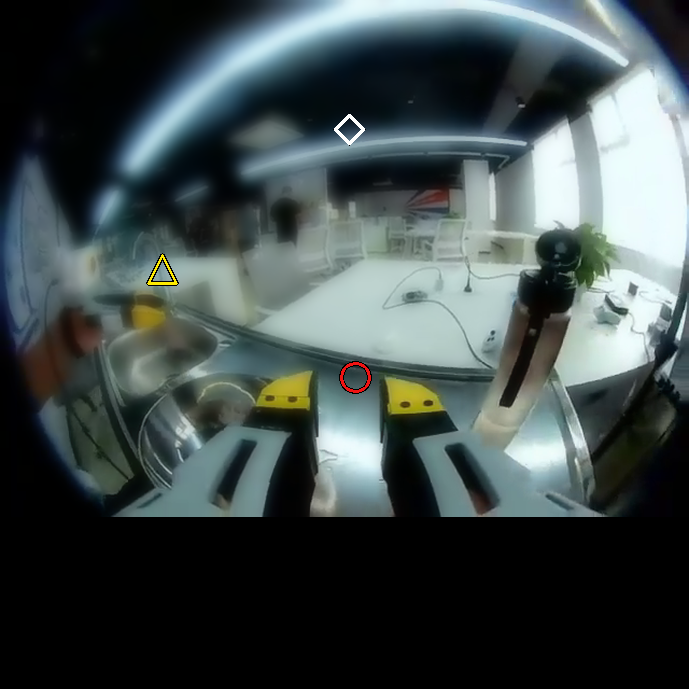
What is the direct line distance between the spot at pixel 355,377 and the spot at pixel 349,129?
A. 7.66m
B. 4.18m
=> B.
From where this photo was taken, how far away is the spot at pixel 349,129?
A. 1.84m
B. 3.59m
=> B.
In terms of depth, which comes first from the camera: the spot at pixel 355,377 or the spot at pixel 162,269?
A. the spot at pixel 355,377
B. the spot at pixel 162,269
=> A.
